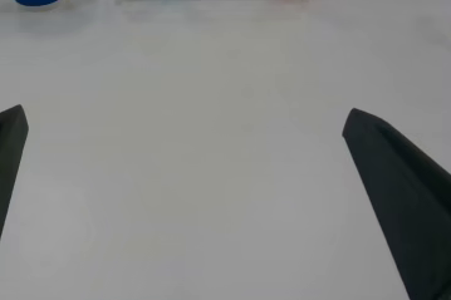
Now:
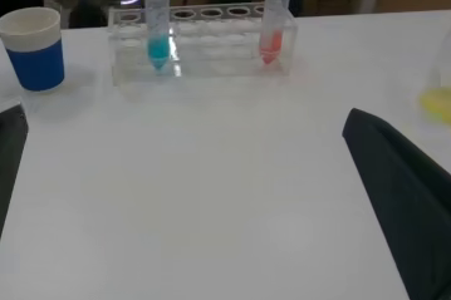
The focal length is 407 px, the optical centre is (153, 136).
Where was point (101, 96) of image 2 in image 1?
[102, 13]
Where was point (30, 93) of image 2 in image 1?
[24, 8]
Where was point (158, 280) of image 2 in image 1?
[159, 186]
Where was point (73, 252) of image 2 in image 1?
[64, 157]
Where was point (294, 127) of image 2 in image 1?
[314, 48]
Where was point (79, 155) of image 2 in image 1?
[76, 66]
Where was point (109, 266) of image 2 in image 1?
[104, 171]
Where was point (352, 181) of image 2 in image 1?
[378, 100]
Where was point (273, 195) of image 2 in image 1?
[290, 109]
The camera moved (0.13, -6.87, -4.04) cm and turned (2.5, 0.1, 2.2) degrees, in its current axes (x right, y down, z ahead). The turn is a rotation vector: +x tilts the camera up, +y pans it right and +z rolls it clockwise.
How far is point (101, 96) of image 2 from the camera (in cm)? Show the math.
Match in image 1: (102, 13)
Lens distortion: small
Corrected for the turn = (102, 13) rotated by (-2.5, -0.1, -2.2) degrees = (98, 34)
Disparity in y = 34 - 96 = -62 px
Pixels from centre = 34 - 136 = -102 px
Depth = (focal length * move down - pixels from centre * move ahead) / disparity = (407 * (-6.87) - (-102) * (-4.04)) / (-62) = (-2796.09 - 412.08) / (-62) = -3208.17 / (-62) = 51.7 cm
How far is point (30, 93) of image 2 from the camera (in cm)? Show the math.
Match in image 1: (24, 8)
Lens distortion: small
Corrected for the turn = (24, 8) rotated by (-2.5, -0.1, -2.2) degrees = (20, 32)
Disparity in y = 32 - 93 = -61 px
Pixels from centre = 32 - 136 = -104 px
Depth = (focal length * move down - pixels from centre * move ahead) / disparity = (407 * (-6.87) - (-104) * (-4.04)) / (-61) = (-2796.09 - 420.16) / (-61) = -3216.25 / (-61) = 52.7 cm
